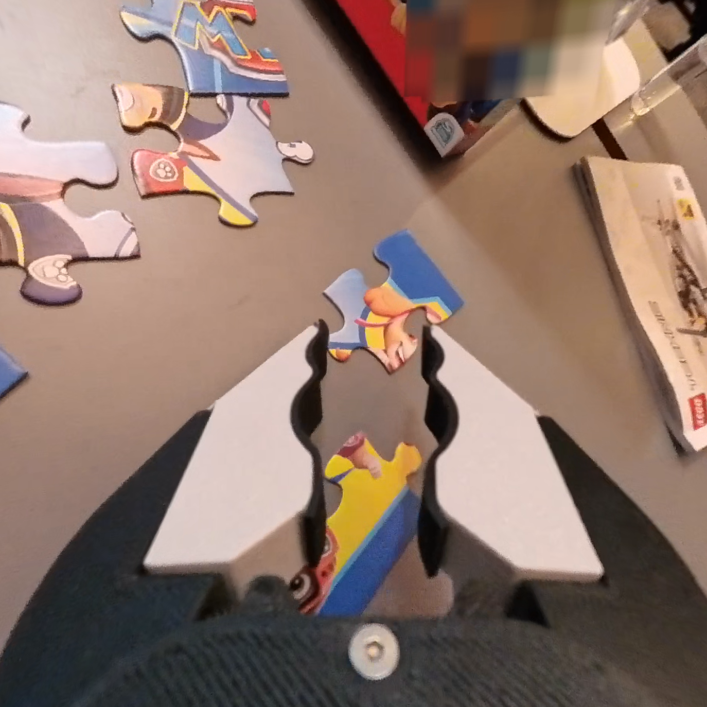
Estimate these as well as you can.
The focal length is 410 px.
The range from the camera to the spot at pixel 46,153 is 0.145m.
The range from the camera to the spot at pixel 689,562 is 0.220m.
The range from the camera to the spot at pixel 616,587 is 0.057m.
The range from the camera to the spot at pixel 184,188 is 0.160m.
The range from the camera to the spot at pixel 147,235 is 0.152m.
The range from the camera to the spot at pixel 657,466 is 0.229m.
